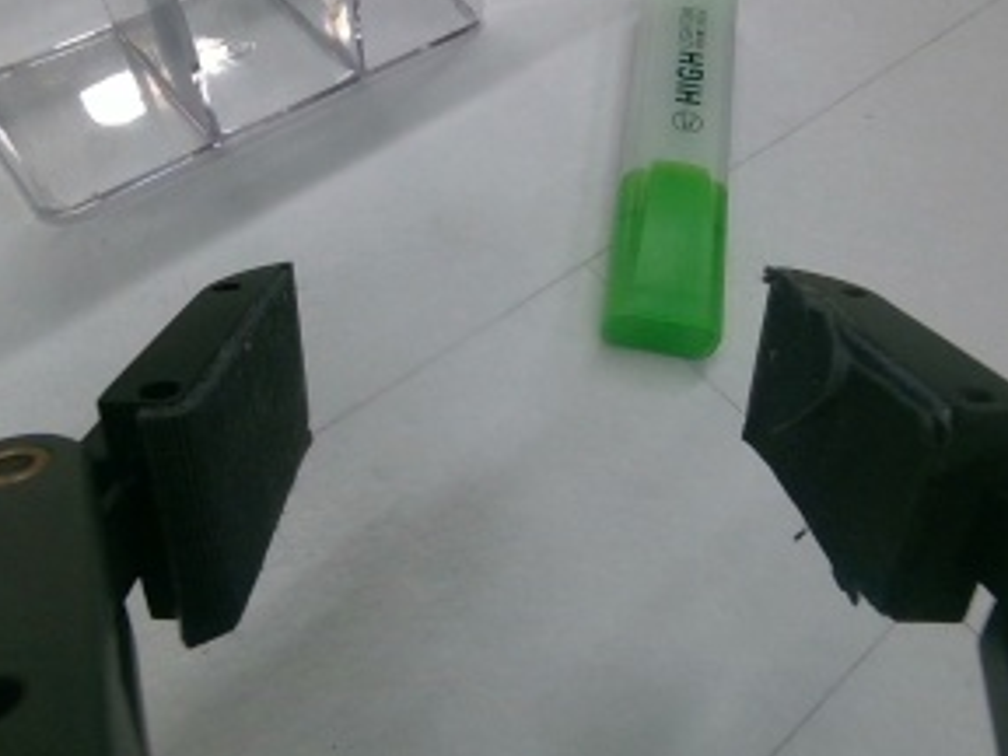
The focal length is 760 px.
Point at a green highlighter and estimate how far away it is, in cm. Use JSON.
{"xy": [666, 264], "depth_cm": 15.4}
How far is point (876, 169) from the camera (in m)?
0.186
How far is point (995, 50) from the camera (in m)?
0.211
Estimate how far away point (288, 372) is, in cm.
10.6
